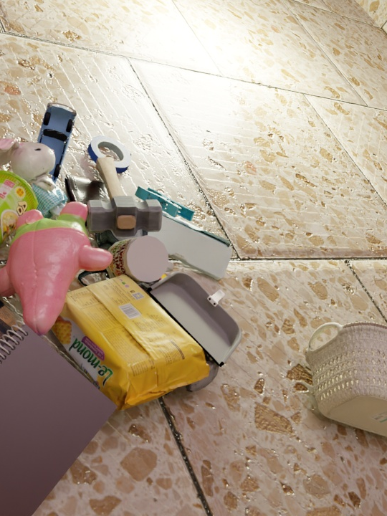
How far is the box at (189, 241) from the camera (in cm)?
127.6
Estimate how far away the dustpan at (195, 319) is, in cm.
112.3
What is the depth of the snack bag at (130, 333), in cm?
96.7
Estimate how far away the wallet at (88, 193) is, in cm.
122.7
